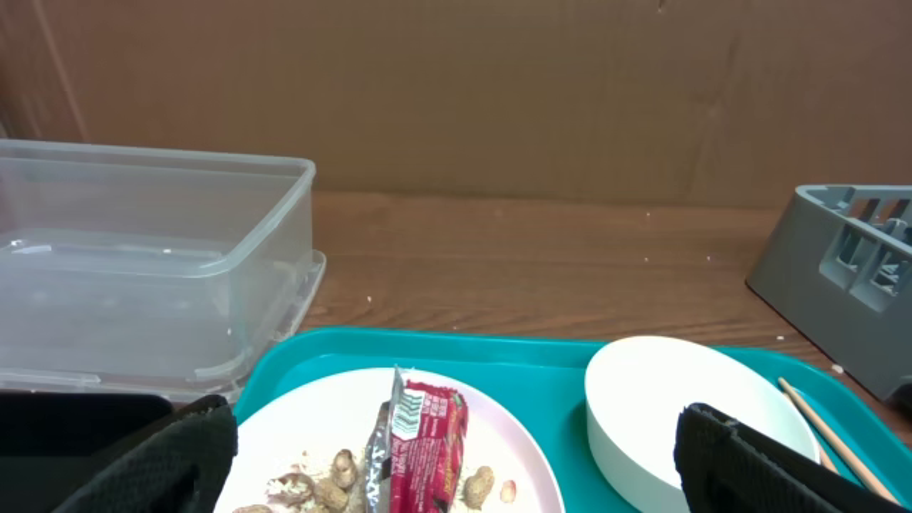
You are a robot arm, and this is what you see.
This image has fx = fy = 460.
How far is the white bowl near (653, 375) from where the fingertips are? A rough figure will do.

About 26cm.

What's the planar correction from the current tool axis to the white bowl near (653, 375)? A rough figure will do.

Right 13cm and down 14cm.

